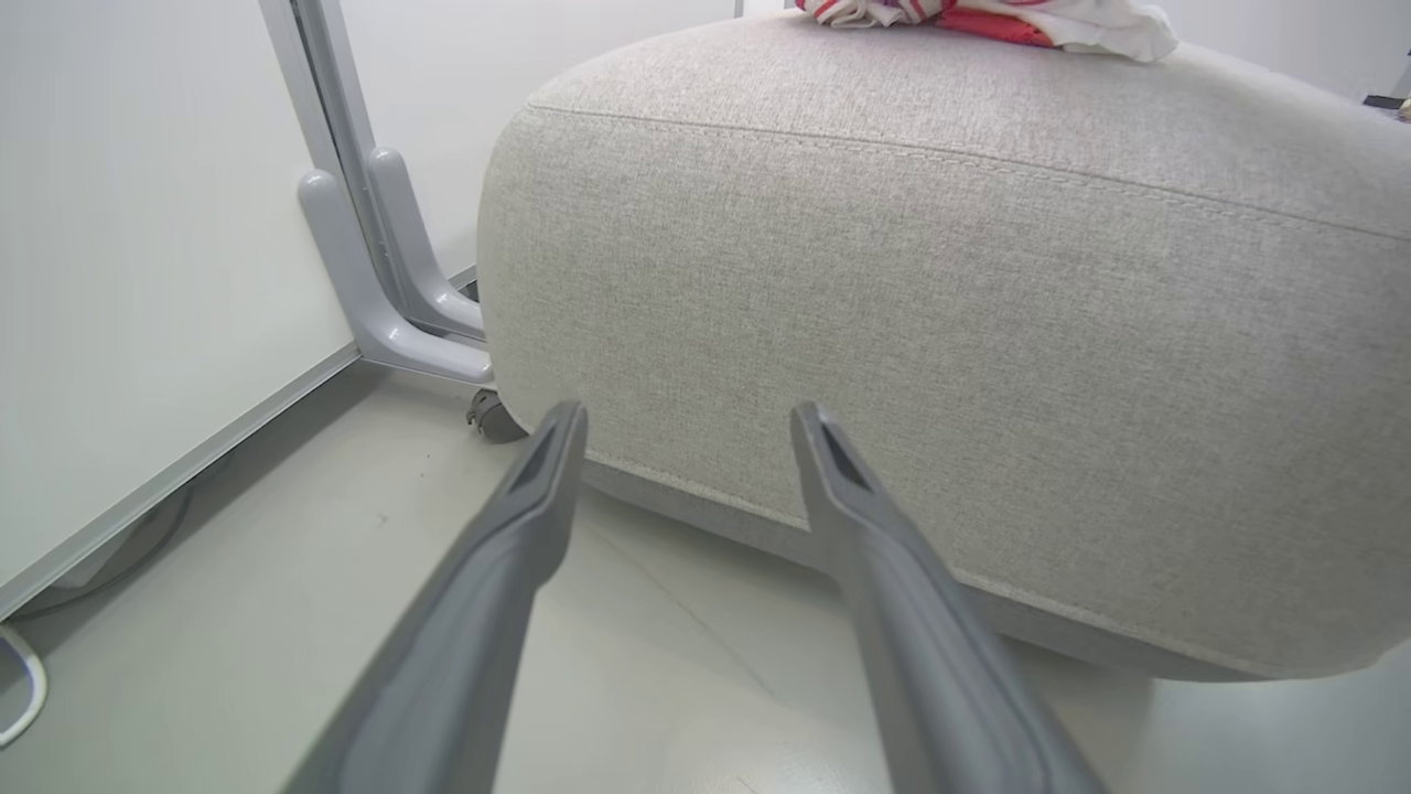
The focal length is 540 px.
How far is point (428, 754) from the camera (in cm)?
5.1
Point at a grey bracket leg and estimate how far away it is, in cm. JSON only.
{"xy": [394, 343], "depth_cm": 54.1}
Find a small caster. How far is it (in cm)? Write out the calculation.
Position in the image: (487, 417)
Edges: (474, 397), (508, 442)
Size in the image = √((508 − 474)² + (442 − 397)²) = 56 px
Real size ≈ 5.6 cm
Distance = focal length × real size ÷ size in the image = 540 × 5.6 ÷ 56 = 54.0 cm
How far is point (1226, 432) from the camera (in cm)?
20.7
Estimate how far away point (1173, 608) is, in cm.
25.7
